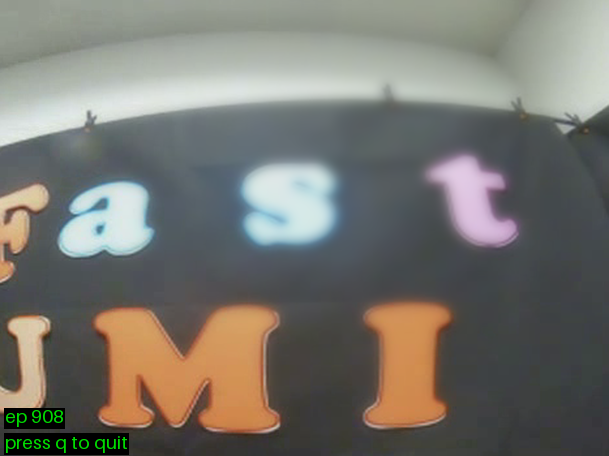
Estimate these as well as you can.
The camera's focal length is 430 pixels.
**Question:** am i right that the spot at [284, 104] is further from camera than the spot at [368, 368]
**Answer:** Yes

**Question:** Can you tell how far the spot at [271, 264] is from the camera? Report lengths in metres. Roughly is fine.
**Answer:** 0.76m

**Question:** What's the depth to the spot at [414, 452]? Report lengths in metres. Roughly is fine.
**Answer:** 0.64m

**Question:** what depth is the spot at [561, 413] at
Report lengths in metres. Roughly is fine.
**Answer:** 0.67m

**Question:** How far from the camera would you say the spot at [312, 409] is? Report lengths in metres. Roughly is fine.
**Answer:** 0.67m

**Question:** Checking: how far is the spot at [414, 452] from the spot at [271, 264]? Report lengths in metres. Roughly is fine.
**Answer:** 0.47m

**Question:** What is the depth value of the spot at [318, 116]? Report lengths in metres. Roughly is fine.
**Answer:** 0.88m

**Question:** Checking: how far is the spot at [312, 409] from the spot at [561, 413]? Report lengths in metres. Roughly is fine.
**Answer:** 0.52m

